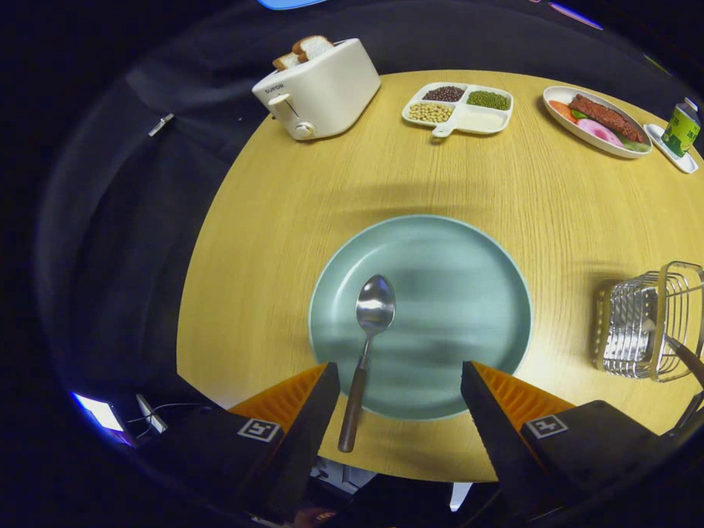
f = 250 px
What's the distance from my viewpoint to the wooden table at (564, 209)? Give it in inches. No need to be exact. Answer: 7 in.
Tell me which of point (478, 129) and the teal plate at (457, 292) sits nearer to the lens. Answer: The teal plate at (457, 292).
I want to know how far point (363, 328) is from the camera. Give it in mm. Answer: 233 mm.
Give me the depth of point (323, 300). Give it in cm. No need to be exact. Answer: 24 cm.
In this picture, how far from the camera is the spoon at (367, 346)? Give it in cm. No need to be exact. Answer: 23 cm.
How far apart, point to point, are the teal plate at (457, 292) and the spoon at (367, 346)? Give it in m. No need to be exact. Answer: 0.10 m.
